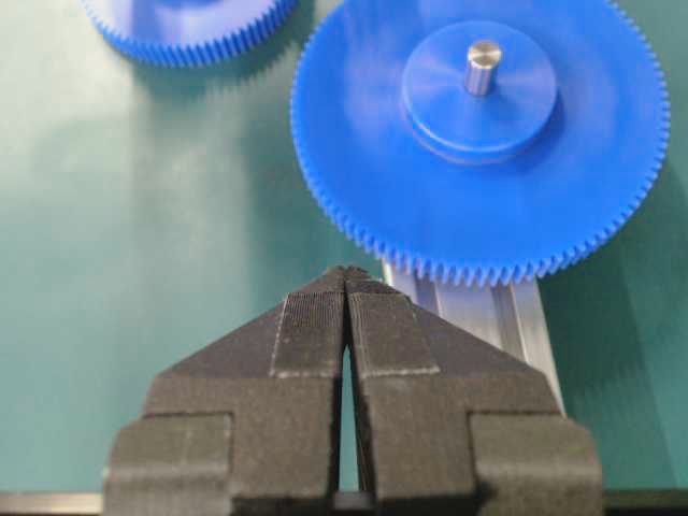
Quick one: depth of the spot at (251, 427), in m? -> It's about 0.08 metres away.
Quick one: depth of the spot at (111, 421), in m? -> It's about 0.28 metres away.
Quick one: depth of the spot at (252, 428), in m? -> It's about 0.08 metres away.
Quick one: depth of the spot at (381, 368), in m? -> It's about 0.10 metres away.
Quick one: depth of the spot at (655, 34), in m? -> It's about 0.32 metres away.
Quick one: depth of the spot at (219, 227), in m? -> It's about 0.30 metres away.
